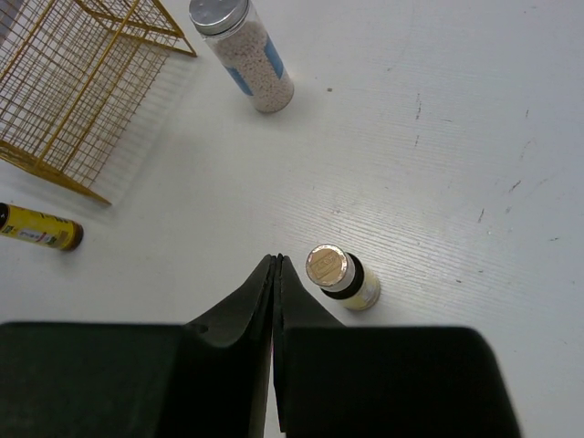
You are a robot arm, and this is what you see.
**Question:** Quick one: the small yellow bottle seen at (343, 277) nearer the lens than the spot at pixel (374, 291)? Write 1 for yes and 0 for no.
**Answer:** 1

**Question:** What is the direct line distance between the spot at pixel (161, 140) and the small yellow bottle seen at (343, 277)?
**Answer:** About 39 cm.

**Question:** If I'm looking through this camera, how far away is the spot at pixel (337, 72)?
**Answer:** Approximately 44 cm.

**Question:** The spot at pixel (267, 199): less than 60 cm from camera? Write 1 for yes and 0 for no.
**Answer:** 1

